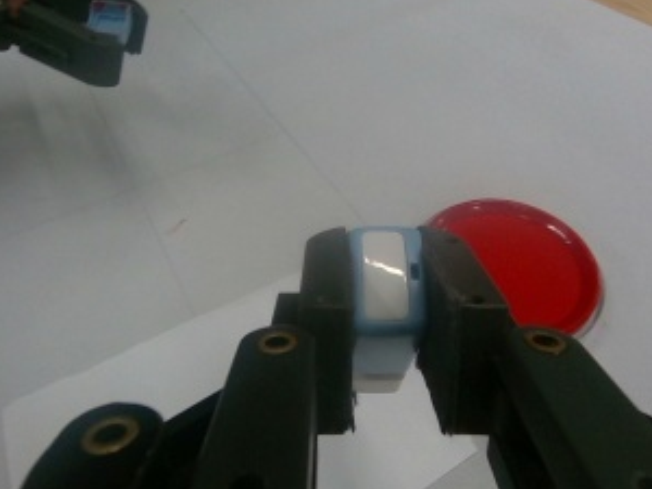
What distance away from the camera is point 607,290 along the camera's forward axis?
203mm

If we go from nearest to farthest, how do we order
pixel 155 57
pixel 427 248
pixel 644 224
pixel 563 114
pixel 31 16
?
pixel 427 248 < pixel 31 16 < pixel 644 224 < pixel 563 114 < pixel 155 57

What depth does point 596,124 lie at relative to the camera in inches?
10.91

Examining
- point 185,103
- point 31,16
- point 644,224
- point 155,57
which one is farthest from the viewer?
point 155,57

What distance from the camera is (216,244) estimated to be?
23.1cm

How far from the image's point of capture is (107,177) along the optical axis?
26.6 centimetres

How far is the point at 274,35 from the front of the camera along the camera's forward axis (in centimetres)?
36.1

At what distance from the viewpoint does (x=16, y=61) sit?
348 mm

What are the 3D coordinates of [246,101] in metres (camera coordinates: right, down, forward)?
(-0.051, -0.093, 0.308)

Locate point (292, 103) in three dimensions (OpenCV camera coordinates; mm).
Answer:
(-22, -91, 305)

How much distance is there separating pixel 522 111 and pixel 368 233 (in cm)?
23.9

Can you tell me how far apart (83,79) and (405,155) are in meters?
0.163

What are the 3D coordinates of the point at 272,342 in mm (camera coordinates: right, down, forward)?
(-8, 15, 72)

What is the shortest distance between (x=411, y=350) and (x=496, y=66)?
29.0 centimetres

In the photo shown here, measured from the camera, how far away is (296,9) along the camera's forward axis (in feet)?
1.268

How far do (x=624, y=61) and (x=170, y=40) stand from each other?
330 millimetres

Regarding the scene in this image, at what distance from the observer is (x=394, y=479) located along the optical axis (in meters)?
0.161

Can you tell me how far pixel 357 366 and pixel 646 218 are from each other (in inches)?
8.09

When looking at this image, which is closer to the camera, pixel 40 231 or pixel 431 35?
pixel 40 231

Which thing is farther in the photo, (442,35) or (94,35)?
(442,35)

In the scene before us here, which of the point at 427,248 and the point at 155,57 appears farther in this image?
the point at 155,57

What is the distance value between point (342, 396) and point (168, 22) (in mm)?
385

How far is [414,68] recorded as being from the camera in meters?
0.325
